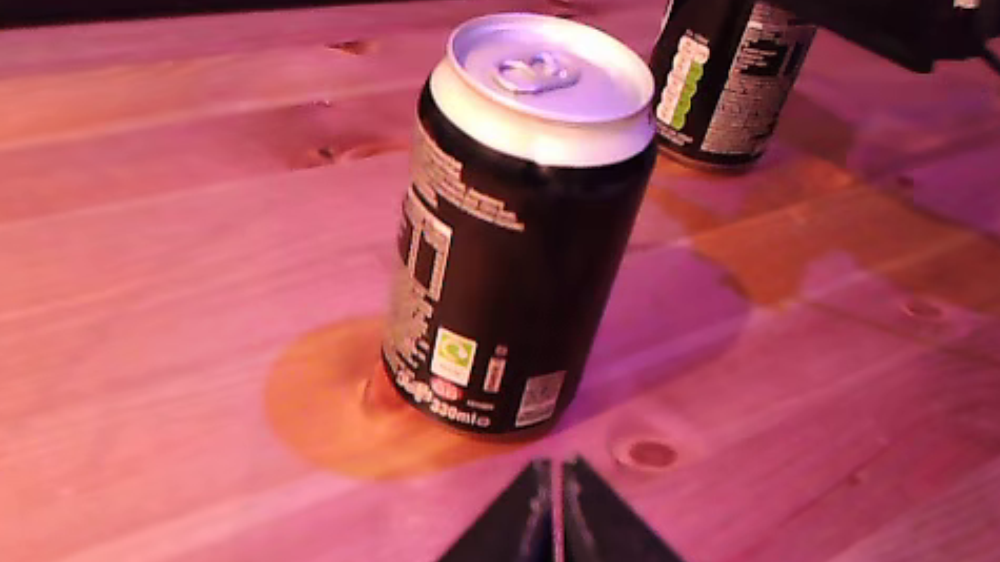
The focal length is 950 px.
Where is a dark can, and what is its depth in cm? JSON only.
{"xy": [535, 123], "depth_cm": 22.0}
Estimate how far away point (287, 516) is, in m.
0.257
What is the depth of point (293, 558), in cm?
24.8
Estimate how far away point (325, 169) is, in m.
0.382
